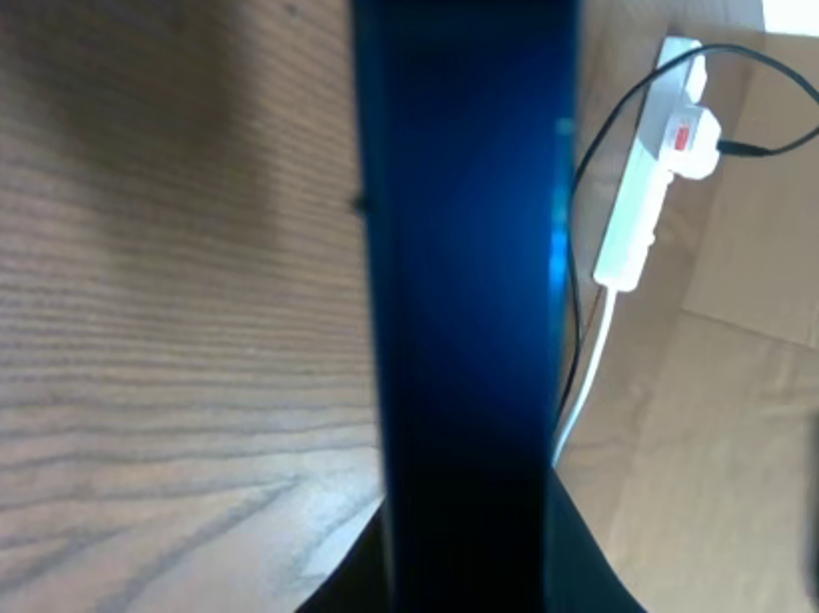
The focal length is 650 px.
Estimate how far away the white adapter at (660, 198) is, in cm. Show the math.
Actual size ≈ 19.4 cm
Edge pixels: (634, 287), (702, 60)
Apparent size = √((702 - 634)² + (287 - 60)²) = 237 px
Distance = focal length × actual size / apparent size = 650 × 19.4 / 237 = 53.2 cm
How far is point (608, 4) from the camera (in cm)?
40.9
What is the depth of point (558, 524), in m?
0.067
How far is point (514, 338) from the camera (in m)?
0.053
